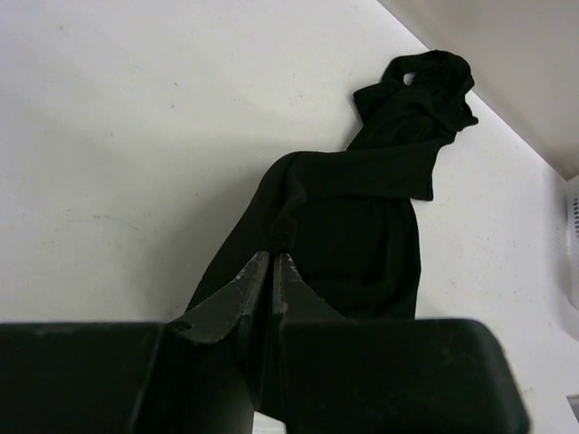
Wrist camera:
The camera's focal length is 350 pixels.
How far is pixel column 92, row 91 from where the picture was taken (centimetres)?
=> around 29.4 centimetres
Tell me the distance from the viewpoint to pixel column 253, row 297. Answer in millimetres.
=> around 95 millimetres
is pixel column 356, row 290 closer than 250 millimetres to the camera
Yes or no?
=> no
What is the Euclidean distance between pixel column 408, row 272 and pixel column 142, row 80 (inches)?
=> around 13.4 inches
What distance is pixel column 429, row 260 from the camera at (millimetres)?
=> around 457 millimetres
